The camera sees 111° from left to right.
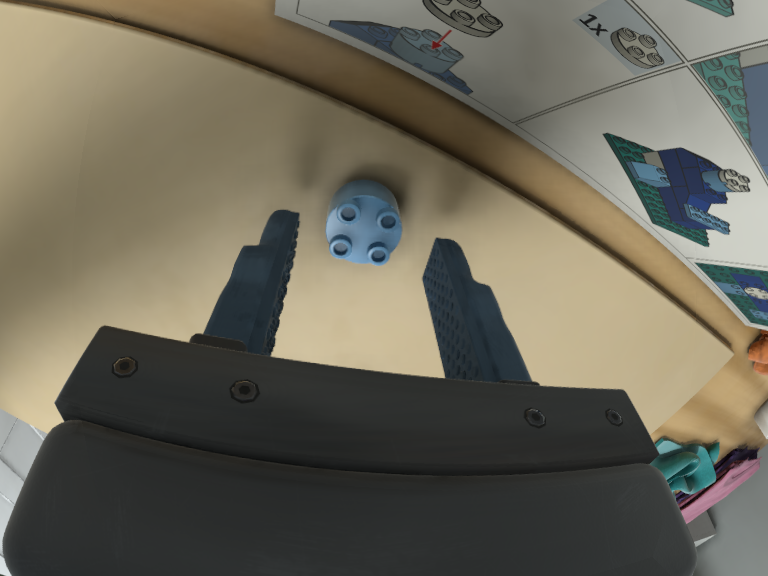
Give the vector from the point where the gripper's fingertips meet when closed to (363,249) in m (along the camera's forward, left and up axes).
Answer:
(0.015, 0.001, 0.000)

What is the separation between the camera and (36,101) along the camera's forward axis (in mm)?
126

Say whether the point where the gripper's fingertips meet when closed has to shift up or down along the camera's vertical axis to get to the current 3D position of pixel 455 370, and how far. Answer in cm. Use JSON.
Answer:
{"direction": "down", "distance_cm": 3.9}

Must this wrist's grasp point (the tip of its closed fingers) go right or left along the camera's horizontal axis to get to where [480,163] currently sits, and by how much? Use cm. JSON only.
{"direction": "right", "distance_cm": 5.3}

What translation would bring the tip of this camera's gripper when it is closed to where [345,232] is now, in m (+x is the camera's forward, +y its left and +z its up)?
(0.010, 0.008, 0.007)

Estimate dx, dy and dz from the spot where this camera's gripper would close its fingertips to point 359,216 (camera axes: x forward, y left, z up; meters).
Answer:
(0.001, 0.002, 0.012)

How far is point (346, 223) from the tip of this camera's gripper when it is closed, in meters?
0.012

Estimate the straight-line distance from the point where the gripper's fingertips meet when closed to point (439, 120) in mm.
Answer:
67

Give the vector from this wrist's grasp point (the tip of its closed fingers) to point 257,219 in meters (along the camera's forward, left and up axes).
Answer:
(0.024, 0.051, 0.016)

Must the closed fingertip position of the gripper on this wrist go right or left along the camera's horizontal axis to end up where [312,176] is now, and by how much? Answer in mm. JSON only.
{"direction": "left", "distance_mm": 23}

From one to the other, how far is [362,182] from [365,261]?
3.4 centimetres

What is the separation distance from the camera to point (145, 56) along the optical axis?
0.126 metres

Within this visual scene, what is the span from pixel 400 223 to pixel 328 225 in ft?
0.096

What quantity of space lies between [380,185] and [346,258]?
35 millimetres

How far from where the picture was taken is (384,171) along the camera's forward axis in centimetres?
16.7

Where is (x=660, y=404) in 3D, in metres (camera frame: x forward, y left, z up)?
(0.298, -0.258, -0.109)

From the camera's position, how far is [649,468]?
5.9 cm

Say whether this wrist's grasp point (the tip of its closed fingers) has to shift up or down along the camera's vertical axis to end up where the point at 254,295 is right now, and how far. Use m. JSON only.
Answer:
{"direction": "down", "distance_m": 0.018}

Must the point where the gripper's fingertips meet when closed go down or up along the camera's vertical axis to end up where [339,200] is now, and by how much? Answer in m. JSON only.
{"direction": "up", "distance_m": 0.019}

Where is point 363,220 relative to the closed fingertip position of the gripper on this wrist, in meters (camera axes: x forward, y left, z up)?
(0.007, 0.001, 0.011)
